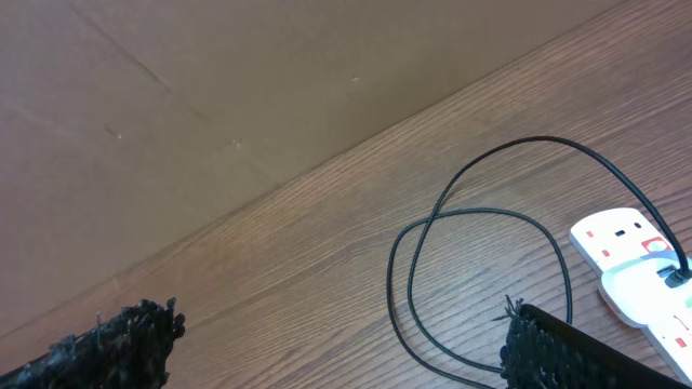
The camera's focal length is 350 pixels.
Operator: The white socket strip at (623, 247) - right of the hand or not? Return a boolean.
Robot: True
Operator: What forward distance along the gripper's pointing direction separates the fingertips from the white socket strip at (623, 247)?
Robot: 210 millimetres.
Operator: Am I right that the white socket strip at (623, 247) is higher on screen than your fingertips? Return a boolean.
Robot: True.
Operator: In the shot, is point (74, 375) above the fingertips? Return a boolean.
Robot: False.
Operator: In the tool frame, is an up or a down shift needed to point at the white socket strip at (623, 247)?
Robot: Down.
